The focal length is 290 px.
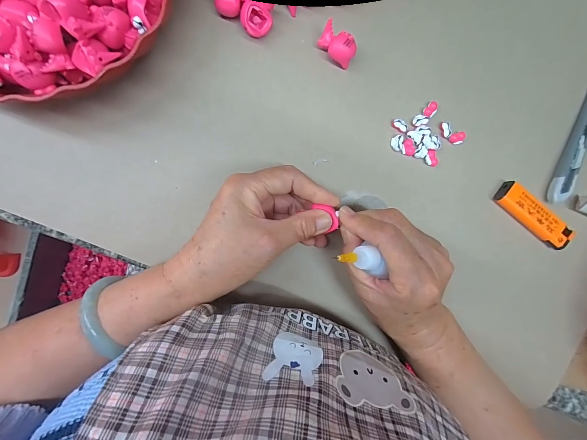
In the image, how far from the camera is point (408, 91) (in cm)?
27.1

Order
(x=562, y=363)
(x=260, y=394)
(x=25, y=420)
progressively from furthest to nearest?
(x=562, y=363)
(x=25, y=420)
(x=260, y=394)

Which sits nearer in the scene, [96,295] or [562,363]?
[96,295]

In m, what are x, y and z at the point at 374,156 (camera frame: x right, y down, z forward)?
(0.074, -0.059, 0.264)

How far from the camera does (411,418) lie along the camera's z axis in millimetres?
165

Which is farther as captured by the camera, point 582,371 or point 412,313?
point 582,371

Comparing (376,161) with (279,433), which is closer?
(279,433)

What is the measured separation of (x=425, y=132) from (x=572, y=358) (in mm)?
285

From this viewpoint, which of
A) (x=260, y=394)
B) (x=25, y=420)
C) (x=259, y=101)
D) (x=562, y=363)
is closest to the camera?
(x=260, y=394)

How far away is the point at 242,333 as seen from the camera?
0.176 m

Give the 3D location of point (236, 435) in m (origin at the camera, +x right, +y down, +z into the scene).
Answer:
(-0.026, 0.098, 0.131)

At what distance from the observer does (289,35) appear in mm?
251

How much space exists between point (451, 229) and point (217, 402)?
0.812 ft

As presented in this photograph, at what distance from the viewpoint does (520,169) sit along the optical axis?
284 mm

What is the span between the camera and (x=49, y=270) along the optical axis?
0.806 meters

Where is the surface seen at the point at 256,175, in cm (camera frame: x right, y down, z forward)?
(-2.6, -3.1, 20.2)

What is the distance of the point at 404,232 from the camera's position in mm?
201

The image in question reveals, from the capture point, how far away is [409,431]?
156mm

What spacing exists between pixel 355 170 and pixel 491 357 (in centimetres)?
23.8

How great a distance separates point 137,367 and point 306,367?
3.65 inches

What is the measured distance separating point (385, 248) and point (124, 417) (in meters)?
0.169

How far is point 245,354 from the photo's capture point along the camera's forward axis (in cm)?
17.1
